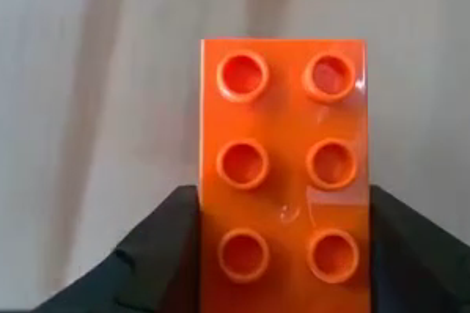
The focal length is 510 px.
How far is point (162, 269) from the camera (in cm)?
7.0
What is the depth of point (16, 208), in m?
0.129
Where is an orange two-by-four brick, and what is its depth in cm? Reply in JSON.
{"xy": [283, 178], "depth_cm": 9.3}
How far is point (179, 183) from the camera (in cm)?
13.2
